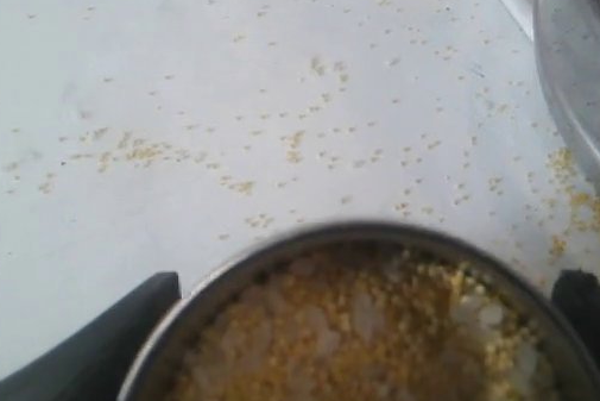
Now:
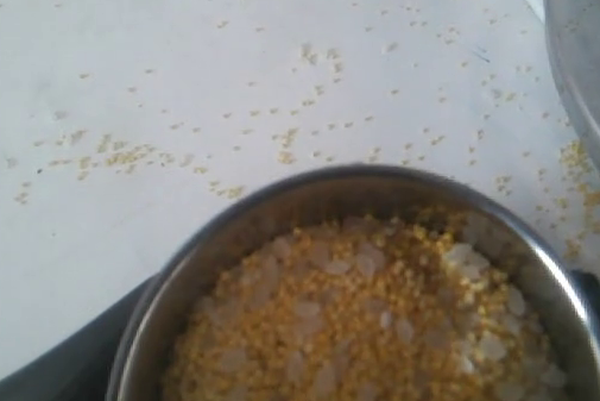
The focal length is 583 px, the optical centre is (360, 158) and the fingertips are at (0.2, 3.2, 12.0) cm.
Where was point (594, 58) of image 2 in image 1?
[580, 73]
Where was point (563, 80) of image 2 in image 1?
[552, 93]
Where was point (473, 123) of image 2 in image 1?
[468, 130]
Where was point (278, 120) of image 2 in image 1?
[287, 123]
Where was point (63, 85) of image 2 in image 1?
[88, 87]
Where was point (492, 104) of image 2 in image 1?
[485, 114]
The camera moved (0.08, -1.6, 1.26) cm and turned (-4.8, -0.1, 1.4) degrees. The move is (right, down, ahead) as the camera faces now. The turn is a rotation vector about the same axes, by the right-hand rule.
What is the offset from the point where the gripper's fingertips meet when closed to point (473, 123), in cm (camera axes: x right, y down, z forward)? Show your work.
Same point in image 1: (468, 130)
Lens distortion: small
Corrected for the turn = (468, 130) rotated by (4.8, 0.1, -1.4) degrees = (469, 78)
Disparity in y = 78 − 123 = -45 px
Pixels from centre = 78 − 158 = -80 px
Depth = (focal length × move down − pixels from centre × move ahead) / disparity = (583 × (-1.6) − (-80) × 1.26) / (-45) = (-932.8 − (-100.8)) / (-45) = -832 / (-45) = 18.5 cm
Right of the camera = (x − centre x) × depth / focal length = (473 − 360) × 18.5 / 583 = 3.6 cm
Down from the camera = (y − centre y) × depth / focal length = (123 − 158) × 18.5 / 583 = -1.1 cm
From the fingertips = (right, down, depth) − fingertips = (3.6, -1.1, 18.5) − (0.2, 3.2, 12.0) = (3.4, -4.3, 6.5) cm
Is that point where the fingertips would close? no
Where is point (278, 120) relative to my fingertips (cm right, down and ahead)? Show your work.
Same point in image 1: (287, 123)
Lens distortion: small
Corrected for the turn = (287, 123) rotated by (4.8, 0.1, -1.4) degrees = (286, 75)
Disparity in y = 75 − 120 = -45 px
Pixels from centre = 75 − 158 = -83 px
Depth = (focal length × move down − pixels from centre × move ahead) / disparity = (583 × (-1.6) − (-83) × 1.26) / (-45) = (-932.8 − (-104.58)) / (-45) = -828.22 / (-45) = 18.4 cm
Right of the camera = (x − centre x) × depth / focal length = (278 − 360) × 18.4 / 583 = -2.6 cm
Down from the camera = (y − centre y) × depth / focal length = (120 − 158) × 18.4 / 583 = -1.2 cm
From the fingertips = (right, down, depth) − fingertips = (-2.6, -1.2, 18.4) − (0.2, 3.2, 12.0) = (-2.8, -4.4, 6.4) cm
Is that point where the fingertips would close? no
